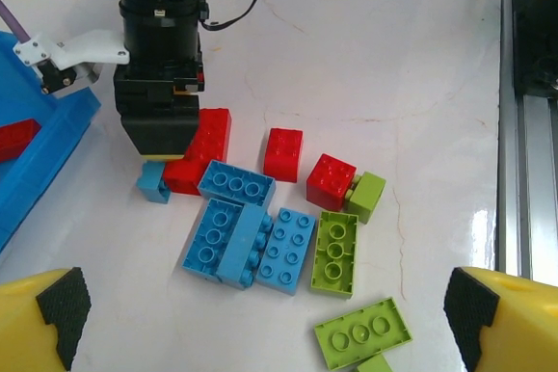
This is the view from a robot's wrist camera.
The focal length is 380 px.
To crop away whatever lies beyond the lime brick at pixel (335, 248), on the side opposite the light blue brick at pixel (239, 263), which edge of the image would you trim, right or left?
right

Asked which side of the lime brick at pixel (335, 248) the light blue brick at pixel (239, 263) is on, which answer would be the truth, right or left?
left

